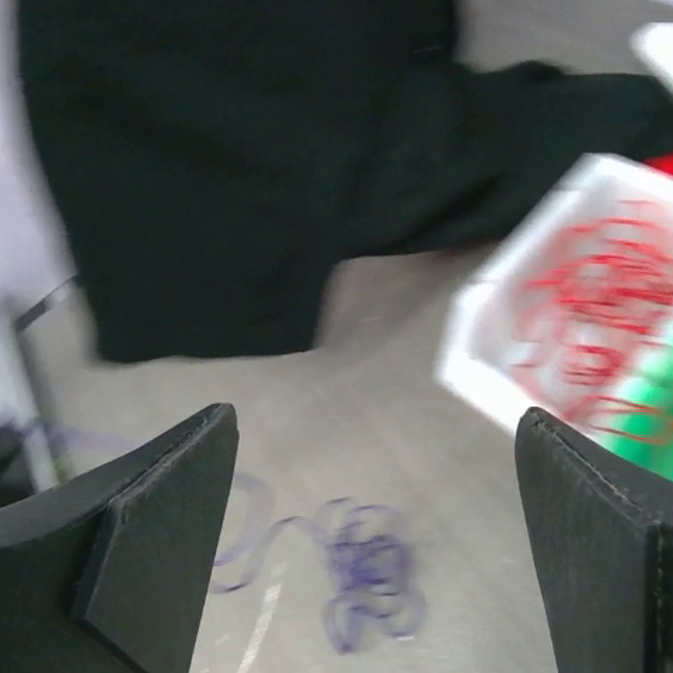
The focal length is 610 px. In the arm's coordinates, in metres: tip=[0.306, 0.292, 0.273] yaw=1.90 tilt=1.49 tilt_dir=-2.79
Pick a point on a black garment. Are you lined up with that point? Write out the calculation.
Black garment: pixel (274, 139)
Going straight down, the gripper lands at: (515, 618)
Error right in the picture ≈ -0.083 m
Error up in the picture ≈ 0.229 m
Picture right, in the arm's axes = (cos(yaw), sin(yaw)) = (cos(1.90), sin(1.90)) = (-0.323, 0.946)
Picture up, in the arm's axes = (-sin(yaw), cos(yaw)) = (-0.946, -0.323)
Move = error right · picture right + error up · picture up = -0.083 · (-0.323, 0.946) + 0.229 · (-0.946, -0.323) = (-0.190, -0.152) m
New position = tip + move = (0.306, 0.292) + (-0.190, -0.152) = (0.116, 0.140) m
Length of the move = √((-0.190)² + (-0.152)²) = 0.243 m
Lined up (within 0.02 m)? 0.243 ≥ 0.02, so no
